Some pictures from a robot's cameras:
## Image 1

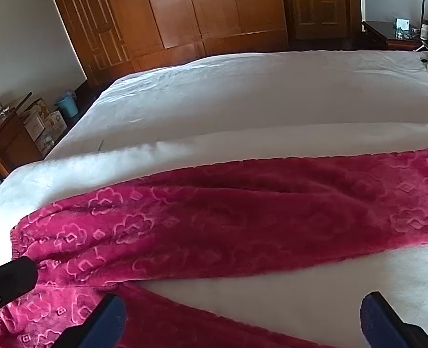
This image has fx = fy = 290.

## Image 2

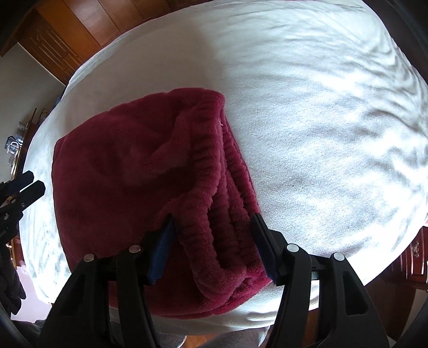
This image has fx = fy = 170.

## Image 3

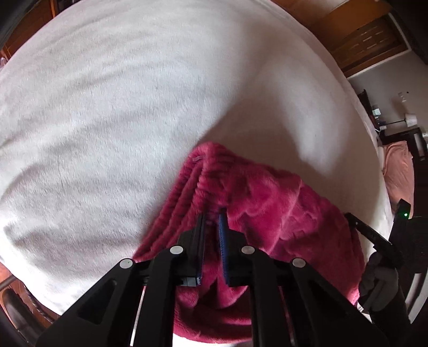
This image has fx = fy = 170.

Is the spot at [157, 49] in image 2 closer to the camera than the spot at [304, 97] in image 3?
No.

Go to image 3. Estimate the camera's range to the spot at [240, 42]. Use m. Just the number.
0.216

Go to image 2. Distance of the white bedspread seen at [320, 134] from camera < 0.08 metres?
No.

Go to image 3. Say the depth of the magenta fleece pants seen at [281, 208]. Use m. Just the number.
0.145

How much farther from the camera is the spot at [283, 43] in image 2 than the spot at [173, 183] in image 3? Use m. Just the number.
0.064

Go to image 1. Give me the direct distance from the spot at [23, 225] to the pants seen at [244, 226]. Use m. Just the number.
0.509

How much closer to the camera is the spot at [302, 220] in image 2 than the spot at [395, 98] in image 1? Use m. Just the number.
0.747

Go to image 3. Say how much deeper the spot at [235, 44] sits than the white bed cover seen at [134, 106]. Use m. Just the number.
0.048

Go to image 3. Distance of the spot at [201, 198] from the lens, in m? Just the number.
0.133

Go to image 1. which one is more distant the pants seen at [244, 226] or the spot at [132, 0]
spot at [132, 0]

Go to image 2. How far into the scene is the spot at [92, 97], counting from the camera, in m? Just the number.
0.312

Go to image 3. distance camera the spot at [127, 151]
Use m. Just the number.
0.158

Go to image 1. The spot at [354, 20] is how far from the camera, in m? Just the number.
2.716

